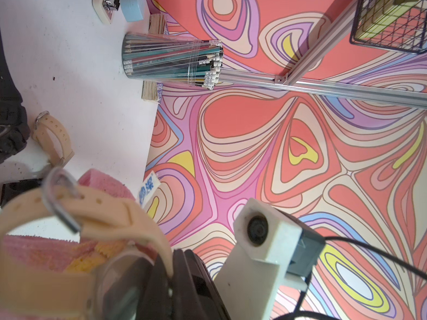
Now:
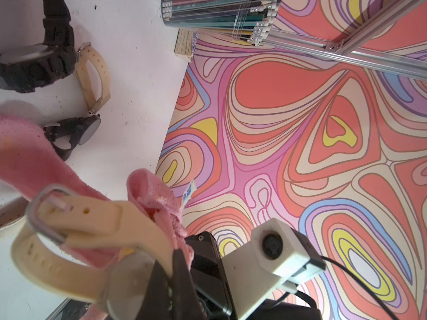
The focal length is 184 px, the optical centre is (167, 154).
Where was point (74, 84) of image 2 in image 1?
[35, 148]
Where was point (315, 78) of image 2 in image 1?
[272, 105]
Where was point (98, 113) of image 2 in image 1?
[64, 169]
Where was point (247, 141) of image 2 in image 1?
[222, 168]
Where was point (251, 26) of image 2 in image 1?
[202, 75]
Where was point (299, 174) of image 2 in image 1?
[275, 194]
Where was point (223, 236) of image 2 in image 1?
[215, 270]
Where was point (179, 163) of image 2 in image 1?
[161, 199]
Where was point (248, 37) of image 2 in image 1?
[202, 83]
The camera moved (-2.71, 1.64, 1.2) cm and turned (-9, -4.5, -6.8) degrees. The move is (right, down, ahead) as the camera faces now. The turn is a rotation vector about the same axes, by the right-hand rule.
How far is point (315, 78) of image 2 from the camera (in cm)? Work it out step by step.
Same point in image 1: (272, 105)
Lens distortion: small
Without the rotation = (272, 105) rotated by (9, 4.5, 6.8) degrees = (306, 84)
Parallax in x = 306 - 315 = -9 px, too small to triangulate
Depth ~ 60.1 cm
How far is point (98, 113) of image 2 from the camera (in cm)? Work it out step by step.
Same point in image 1: (64, 169)
Lens distortion: small
Without the rotation = (64, 169) rotated by (9, 4.5, 6.8) degrees = (82, 129)
Parallax in x = 82 - 98 = -16 px
Pixels from centre = 82 - 167 = -85 px
Depth = (focal length * move right - pixels from centre * move ahead) / parallax = (184 * (-2.71) - (-85) * 1.2) / (-16) = (-498.64 - (-102)) / (-16) = -396.64 / (-16) = 24.8 cm
